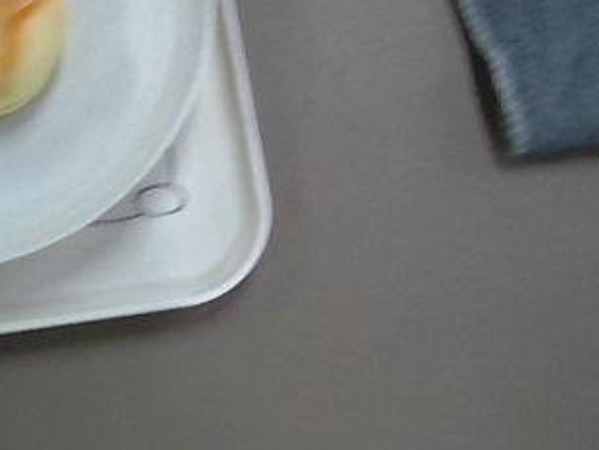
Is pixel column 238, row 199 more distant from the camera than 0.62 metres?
no

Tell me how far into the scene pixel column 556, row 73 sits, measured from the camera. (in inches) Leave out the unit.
13.8

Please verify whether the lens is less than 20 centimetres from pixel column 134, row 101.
no

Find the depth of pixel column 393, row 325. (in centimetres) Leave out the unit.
33.6

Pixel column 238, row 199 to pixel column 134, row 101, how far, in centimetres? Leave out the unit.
5.2

